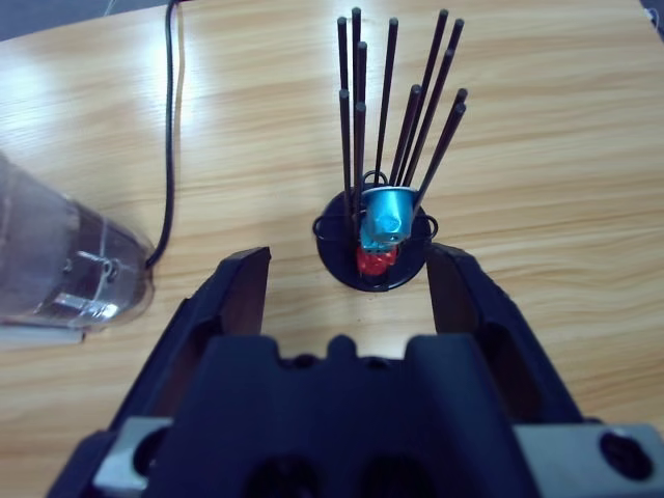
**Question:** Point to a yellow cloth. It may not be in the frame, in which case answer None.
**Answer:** None

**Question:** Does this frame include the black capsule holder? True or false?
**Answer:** true

